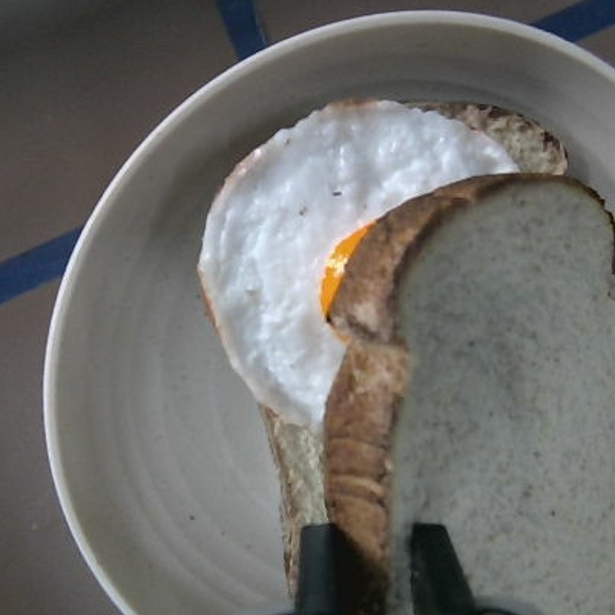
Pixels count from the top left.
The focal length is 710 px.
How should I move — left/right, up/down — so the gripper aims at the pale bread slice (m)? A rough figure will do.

right by 0.03 m, up by 0.03 m

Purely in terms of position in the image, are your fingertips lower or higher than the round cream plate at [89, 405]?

lower

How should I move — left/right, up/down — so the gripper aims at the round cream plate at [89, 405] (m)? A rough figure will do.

left by 0.07 m, up by 0.03 m

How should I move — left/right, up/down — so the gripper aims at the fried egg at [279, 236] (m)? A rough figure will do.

left by 0.02 m, up by 0.07 m

